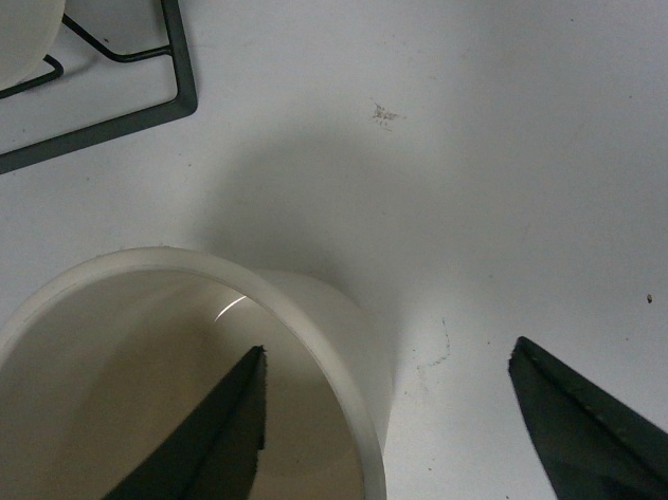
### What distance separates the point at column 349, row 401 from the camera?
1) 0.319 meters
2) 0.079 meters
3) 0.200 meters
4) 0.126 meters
2

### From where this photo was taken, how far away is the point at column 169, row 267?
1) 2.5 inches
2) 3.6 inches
2

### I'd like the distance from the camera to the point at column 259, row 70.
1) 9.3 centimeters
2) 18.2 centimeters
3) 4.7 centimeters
2

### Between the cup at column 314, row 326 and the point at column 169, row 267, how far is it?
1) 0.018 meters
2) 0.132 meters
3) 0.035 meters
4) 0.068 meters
3

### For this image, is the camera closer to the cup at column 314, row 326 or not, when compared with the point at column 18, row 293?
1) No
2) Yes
2

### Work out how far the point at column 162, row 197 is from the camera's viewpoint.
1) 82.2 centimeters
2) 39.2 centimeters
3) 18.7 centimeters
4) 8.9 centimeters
3

